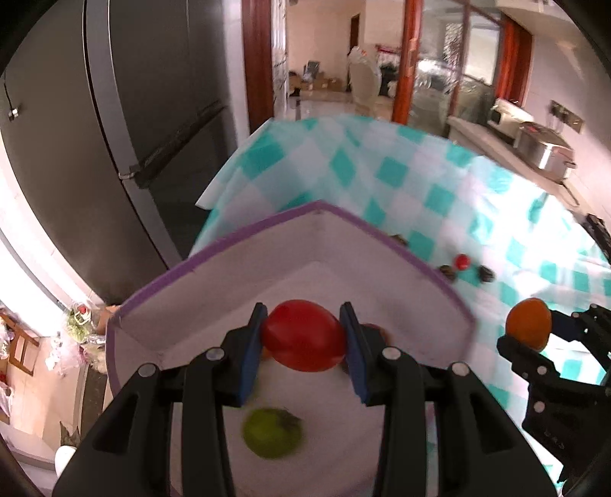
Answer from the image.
<question>Need depth of the spot at pixel (342, 206) from the camera. Report lengths in centimeters. Answer in a sentence.</question>
<answer>Measured from the camera, the spot at pixel (342, 206) is 36.7 centimeters away.</answer>
<question>Is it the spot at pixel (148, 174) or the spot at pixel (293, 81) that's closer to the camera? Answer in a sentence.</question>
<answer>In the depth comparison of the spot at pixel (148, 174) and the spot at pixel (293, 81), the closer one is the spot at pixel (148, 174).</answer>
<question>How far does the spot at pixel (356, 250) lie from the point of view of this shot (centimeters)? Answer in a sentence.</question>
<answer>From the lens, the spot at pixel (356, 250) is about 30.5 centimeters away.</answer>
<question>depth of the spot at pixel (428, 117)
Report lengths in centimeters. Answer in a sentence.</question>
<answer>The depth of the spot at pixel (428, 117) is 135.7 centimeters.</answer>
